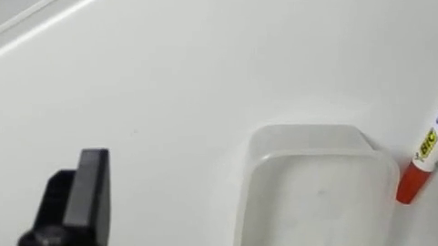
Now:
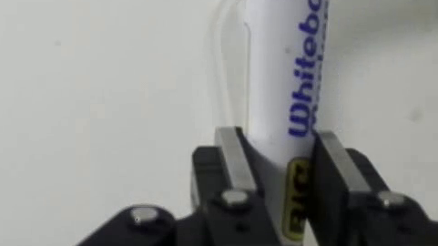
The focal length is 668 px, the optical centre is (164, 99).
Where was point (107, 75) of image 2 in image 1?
[156, 149]
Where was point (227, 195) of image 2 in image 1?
on the gripper
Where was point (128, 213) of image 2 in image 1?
on the gripper
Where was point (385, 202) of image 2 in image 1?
on the gripper
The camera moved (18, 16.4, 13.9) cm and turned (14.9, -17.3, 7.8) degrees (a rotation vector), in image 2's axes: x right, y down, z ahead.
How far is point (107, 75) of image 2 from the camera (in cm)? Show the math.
Same point in image 1: (156, 149)
Lens distortion: small
Corrected for the turn = (156, 149) rotated by (-14.9, 17.3, -7.8) degrees = (390, 325)
Parallax in x = 390 - 107 = 283 px
Pixels from centre = 390 - 164 = 226 px
Depth = (focal length × move right - pixels from centre × move ahead) / parallax = (668 × 18 - 226 × 13.9) / 283 = (12024 - 3141.4) / 283 = 8882.6 / 283 = 31.4 cm
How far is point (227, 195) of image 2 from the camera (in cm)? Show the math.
Same point in image 1: it moves with the camera, so can't triangulate
Depth ≈ 13.2 cm
